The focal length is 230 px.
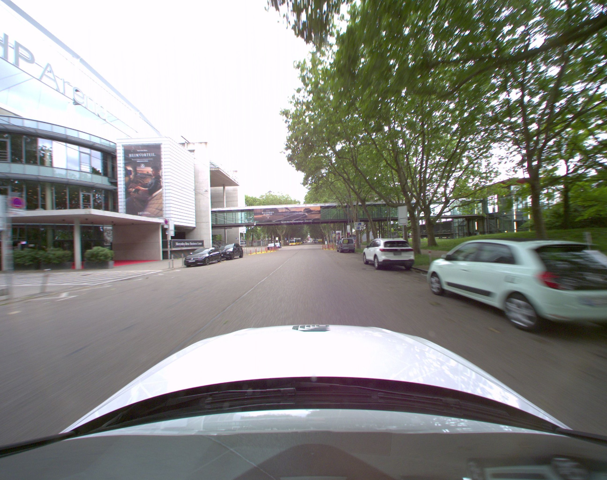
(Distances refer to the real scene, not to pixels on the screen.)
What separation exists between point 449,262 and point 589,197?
82.4 feet

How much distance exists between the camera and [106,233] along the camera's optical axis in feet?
88.9

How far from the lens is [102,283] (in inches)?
453

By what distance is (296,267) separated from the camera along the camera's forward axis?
13122 mm

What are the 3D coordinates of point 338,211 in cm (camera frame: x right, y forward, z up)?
(543, 4037, 467)

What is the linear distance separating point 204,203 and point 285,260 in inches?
912

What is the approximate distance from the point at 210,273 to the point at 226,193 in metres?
41.0

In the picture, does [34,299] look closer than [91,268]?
Yes

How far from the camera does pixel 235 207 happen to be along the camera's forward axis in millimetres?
40798

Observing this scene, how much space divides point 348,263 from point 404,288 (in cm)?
779

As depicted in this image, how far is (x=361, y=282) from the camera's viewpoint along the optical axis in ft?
26.9

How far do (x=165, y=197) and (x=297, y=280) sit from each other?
25605 mm

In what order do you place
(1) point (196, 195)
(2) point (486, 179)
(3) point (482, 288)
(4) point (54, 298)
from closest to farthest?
(3) point (482, 288)
(4) point (54, 298)
(2) point (486, 179)
(1) point (196, 195)

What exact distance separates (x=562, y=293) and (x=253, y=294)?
21.0ft

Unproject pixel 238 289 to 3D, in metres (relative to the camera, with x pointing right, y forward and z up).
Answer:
(-2.26, 7.42, -1.65)

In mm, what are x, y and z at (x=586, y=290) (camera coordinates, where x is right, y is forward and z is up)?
(4273, 3478, -779)

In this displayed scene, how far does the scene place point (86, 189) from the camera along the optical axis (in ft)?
86.1

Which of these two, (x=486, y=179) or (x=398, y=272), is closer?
(x=398, y=272)

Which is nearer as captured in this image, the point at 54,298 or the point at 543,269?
the point at 543,269

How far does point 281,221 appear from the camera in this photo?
40.0m

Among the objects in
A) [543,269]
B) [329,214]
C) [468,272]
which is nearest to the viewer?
[543,269]

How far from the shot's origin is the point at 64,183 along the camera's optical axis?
24.0 metres

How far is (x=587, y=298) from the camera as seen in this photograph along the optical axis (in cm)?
345
